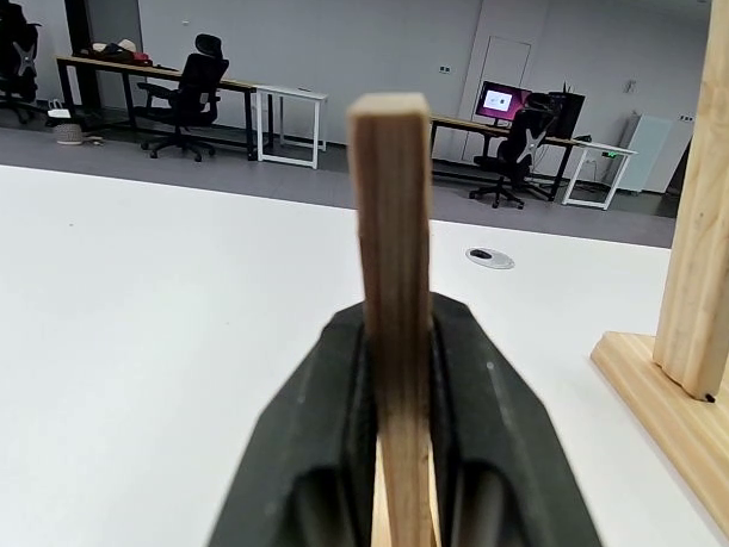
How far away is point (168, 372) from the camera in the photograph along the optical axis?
0.225 metres

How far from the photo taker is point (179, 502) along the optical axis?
0.516ft

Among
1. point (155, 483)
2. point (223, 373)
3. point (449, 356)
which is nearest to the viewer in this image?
point (449, 356)

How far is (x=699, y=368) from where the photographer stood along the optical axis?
202mm

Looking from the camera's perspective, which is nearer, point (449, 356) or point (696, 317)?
point (449, 356)

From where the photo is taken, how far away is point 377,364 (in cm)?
7.0

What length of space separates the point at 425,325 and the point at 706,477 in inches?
9.10

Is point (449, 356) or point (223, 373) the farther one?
point (223, 373)

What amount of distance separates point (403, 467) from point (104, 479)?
15.4cm

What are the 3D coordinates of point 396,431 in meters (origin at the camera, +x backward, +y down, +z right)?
(-0.079, 0.036, 0.007)

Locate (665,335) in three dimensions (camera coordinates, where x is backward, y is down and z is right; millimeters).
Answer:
(-224, 40, 195)

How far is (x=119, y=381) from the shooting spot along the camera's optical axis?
214mm

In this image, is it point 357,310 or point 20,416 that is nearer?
point 357,310

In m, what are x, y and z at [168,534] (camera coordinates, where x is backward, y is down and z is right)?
(-0.145, 0.107, -0.080)

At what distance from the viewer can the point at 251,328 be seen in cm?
27.5

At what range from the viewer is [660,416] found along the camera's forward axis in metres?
0.216

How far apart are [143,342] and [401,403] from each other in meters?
0.232

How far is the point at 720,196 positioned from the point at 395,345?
21.5cm

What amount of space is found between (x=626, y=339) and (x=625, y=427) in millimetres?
72

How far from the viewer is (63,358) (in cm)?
22.5

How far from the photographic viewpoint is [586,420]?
23.2 cm

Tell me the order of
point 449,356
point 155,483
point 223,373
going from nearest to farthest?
1. point 449,356
2. point 155,483
3. point 223,373

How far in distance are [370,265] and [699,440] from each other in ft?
0.815
